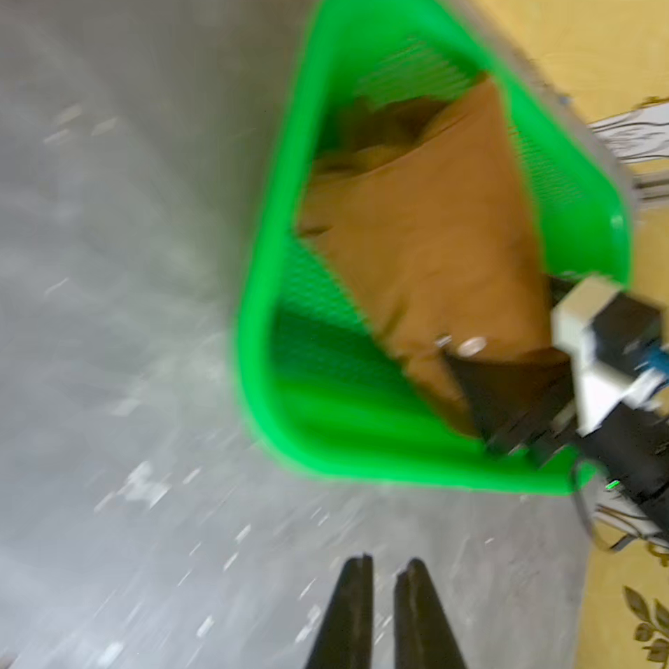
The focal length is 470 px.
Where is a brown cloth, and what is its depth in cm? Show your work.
Position in the image: (418, 222)
Opposite edges: (346, 289), (537, 235)
Span in pixels = √((537 − 346)² + (289 − 235)²) = 198 px
Actual span ≈ 13.0 cm
Depth = focal length × actual span / span in pixels = 470 × 13.0 / 198 = 30.9 cm
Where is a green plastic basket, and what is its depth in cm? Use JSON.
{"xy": [334, 362], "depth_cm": 35.8}
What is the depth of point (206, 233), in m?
0.296
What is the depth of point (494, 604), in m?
0.507
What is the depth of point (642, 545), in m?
0.640
